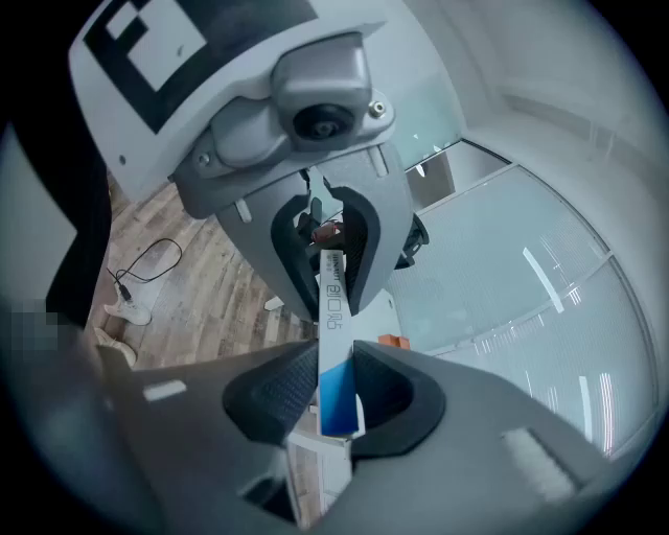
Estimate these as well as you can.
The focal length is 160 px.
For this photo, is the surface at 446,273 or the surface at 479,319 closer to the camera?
surface at 479,319
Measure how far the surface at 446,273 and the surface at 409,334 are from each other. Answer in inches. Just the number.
19.3
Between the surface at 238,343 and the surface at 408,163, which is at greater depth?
surface at 408,163
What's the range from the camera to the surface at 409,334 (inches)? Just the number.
36.3
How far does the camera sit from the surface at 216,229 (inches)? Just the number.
39.5
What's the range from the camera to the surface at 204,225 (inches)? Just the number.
36.7
